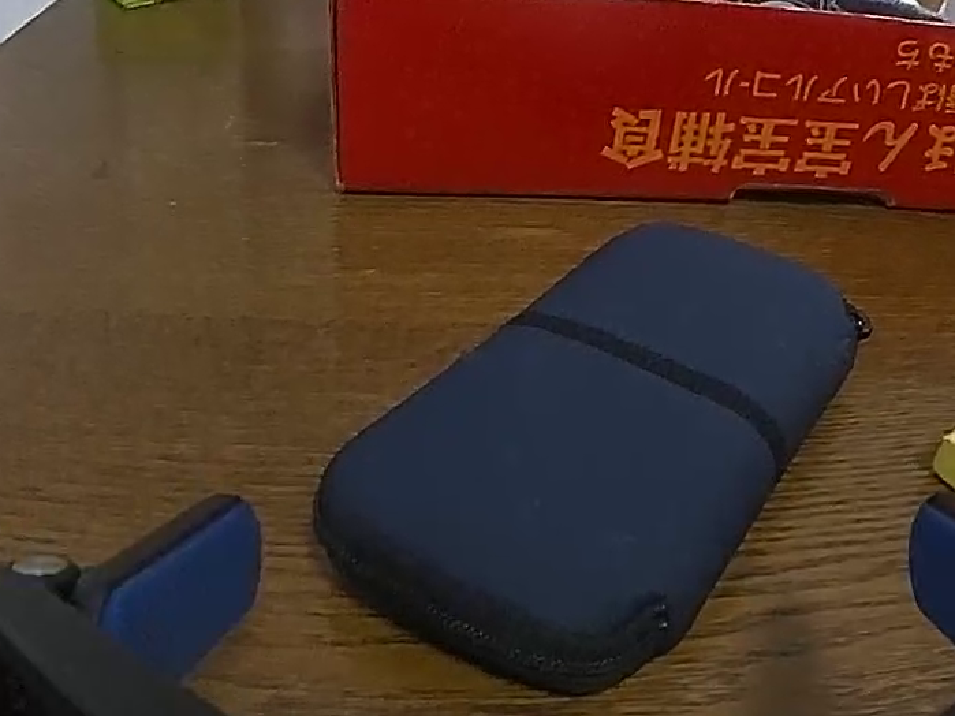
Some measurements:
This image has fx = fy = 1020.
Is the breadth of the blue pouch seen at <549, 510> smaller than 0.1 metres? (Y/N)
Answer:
Y.
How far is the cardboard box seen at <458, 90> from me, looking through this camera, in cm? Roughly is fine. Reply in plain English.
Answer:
Measured from the camera, the cardboard box seen at <458, 90> is 31 centimetres away.
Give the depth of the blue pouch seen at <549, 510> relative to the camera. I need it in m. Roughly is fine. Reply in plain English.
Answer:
The range from the camera to the blue pouch seen at <549, 510> is 0.17 metres.
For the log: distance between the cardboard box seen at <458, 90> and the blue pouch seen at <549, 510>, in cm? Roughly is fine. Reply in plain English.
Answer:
The direct distance between the cardboard box seen at <458, 90> and the blue pouch seen at <549, 510> works out to 17 centimetres.
